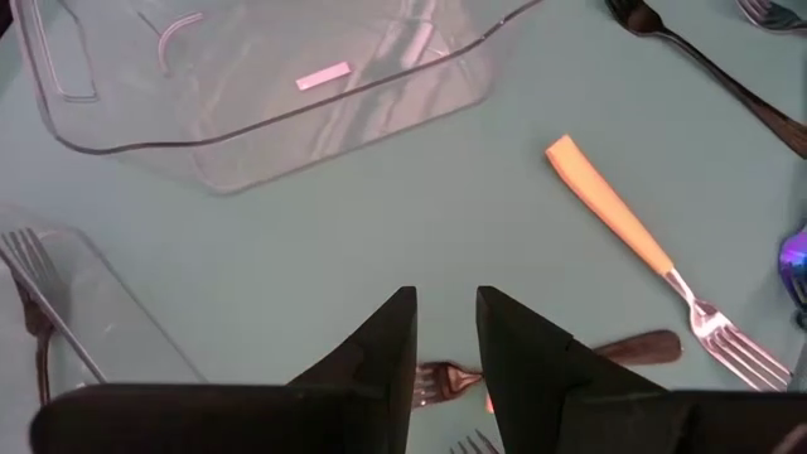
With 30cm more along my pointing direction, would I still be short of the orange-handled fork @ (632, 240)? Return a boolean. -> false
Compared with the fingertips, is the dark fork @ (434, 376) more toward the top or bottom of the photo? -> bottom
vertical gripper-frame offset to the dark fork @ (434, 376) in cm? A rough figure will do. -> 11cm down
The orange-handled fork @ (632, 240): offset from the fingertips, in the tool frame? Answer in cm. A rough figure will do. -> 13cm to the right; 4cm down; 15cm forward
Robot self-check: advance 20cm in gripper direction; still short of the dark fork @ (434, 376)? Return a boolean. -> false
